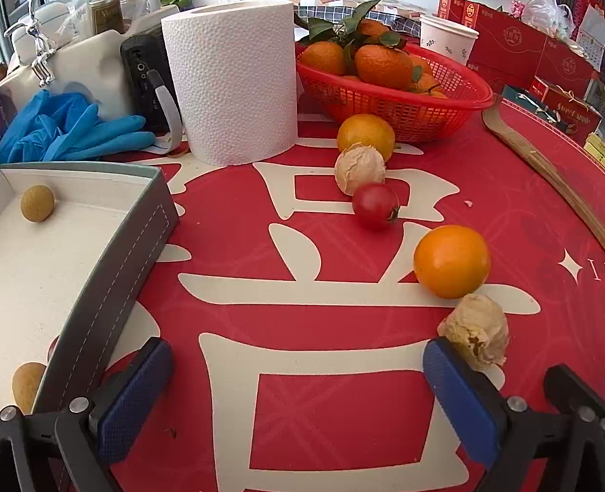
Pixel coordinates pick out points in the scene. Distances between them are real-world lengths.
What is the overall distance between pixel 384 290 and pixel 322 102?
5.60 inches

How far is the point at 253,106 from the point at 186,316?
11.9cm

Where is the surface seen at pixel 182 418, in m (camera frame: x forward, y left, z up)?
(0.093, 0.046, -0.066)

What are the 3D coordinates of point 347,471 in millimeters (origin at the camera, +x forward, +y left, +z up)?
(83, -17, -81)

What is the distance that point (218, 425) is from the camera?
0.305 ft

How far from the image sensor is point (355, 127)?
16.1 centimetres

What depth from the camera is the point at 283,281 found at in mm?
132

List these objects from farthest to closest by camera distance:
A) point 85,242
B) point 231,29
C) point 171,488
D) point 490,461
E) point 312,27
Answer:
point 312,27 → point 85,242 → point 231,29 → point 171,488 → point 490,461

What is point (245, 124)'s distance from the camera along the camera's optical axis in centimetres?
16.4

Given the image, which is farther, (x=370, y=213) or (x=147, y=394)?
(x=370, y=213)

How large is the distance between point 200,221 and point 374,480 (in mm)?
147

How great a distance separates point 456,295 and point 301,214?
88mm

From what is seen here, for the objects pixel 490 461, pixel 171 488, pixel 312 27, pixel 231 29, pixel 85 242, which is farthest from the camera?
pixel 312 27

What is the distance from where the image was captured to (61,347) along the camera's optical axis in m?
0.074

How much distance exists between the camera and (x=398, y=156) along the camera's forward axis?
19.3cm

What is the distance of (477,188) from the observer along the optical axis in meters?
0.177

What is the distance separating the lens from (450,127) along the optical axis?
0.182m

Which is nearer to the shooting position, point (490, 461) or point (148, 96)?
point (490, 461)

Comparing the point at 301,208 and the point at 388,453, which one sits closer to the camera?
the point at 388,453

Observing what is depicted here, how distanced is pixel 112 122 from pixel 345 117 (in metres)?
0.171

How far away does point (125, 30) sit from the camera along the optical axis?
6.35 inches

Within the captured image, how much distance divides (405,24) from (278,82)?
1429mm

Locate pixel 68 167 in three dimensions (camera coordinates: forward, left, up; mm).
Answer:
(137, 144, 50)
